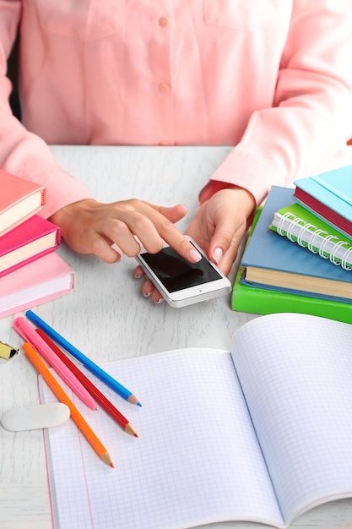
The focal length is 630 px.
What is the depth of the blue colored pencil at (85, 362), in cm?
68.1
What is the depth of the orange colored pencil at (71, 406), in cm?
63.4
